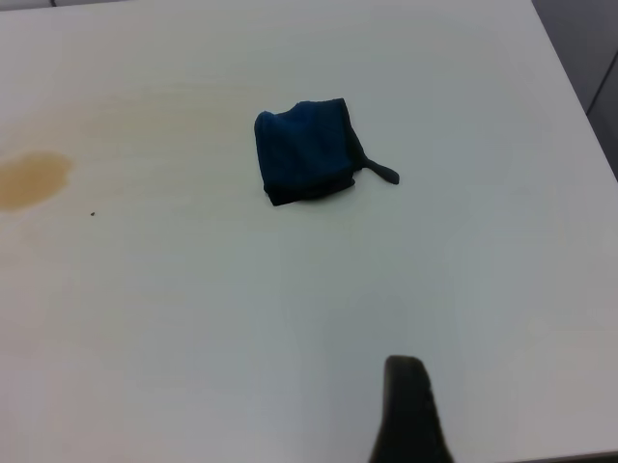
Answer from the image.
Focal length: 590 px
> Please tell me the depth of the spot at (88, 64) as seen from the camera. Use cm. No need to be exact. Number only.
71
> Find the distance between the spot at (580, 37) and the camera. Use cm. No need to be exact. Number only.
99
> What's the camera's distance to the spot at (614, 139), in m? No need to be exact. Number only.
1.00
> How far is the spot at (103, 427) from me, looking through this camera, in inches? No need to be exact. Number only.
18
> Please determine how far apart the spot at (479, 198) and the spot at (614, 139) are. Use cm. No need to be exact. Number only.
56
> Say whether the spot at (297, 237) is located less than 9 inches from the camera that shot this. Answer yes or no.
No
